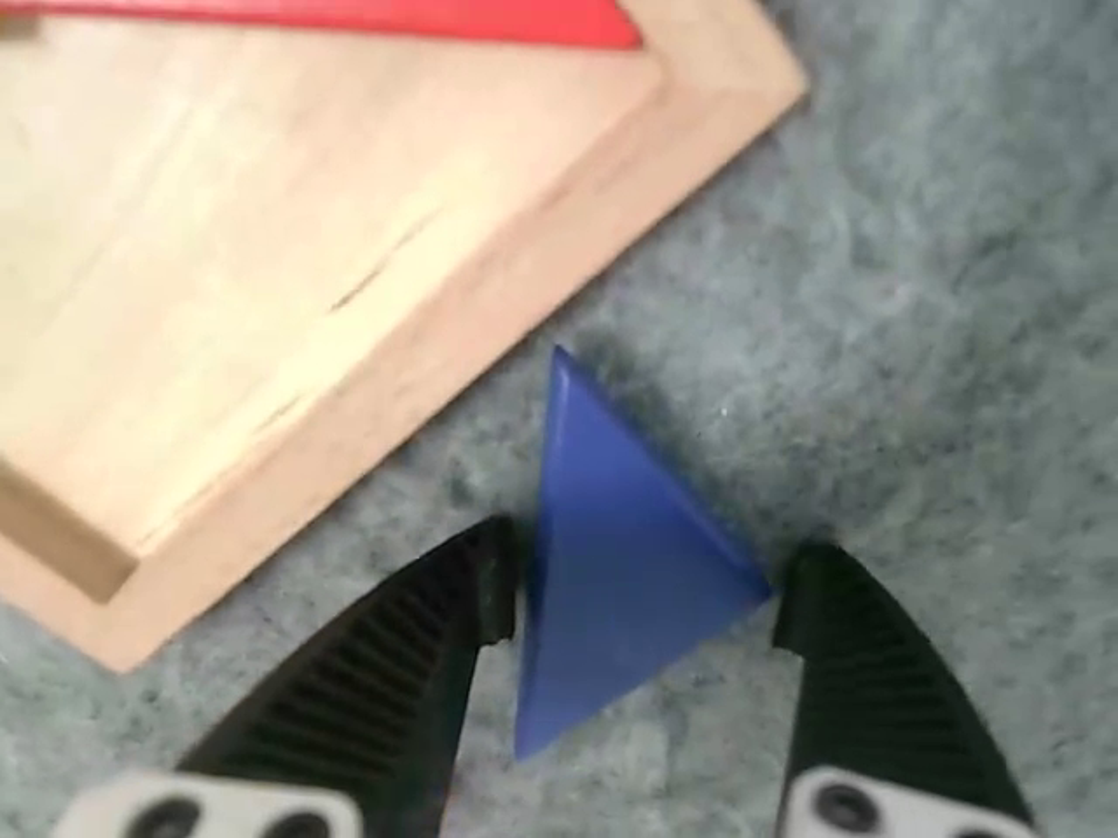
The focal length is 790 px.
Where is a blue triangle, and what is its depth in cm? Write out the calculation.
Location: (614, 556)
Edge pixels: (533, 552), (762, 575)
Apparent size = √((762 - 533)² + (575 - 552)²) = 230 px
Physical size ≈ 3.2 cm
Depth = focal length · physical size / apparent size = 790 · 3.2 / 230 = 11.0 cm
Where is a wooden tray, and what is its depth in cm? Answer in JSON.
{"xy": [526, 295], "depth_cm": 9.2}
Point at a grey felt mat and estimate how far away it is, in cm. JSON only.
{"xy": [944, 261], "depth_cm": 9.9}
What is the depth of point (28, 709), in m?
0.13
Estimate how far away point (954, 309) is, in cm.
10.2
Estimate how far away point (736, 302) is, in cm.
10.2
